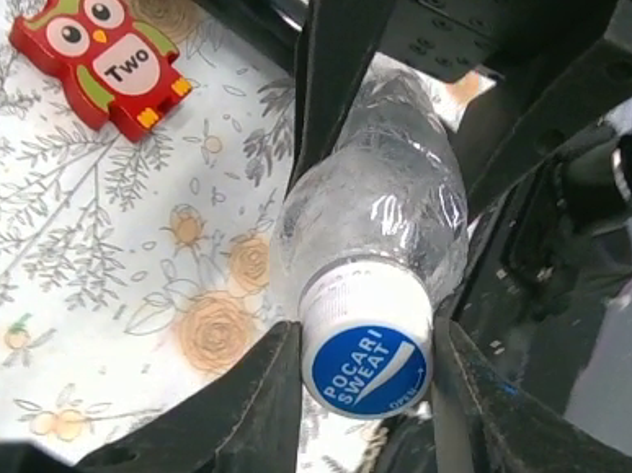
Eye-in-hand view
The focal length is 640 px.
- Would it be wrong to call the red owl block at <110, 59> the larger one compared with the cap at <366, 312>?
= no
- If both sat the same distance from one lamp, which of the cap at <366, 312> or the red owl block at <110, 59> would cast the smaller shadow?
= the cap
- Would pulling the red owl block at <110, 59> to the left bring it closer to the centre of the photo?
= no
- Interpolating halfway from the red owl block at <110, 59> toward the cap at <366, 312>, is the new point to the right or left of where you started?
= right
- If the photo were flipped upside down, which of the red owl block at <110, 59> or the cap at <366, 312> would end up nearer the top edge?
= the cap
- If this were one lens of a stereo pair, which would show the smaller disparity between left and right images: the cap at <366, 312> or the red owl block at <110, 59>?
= the red owl block
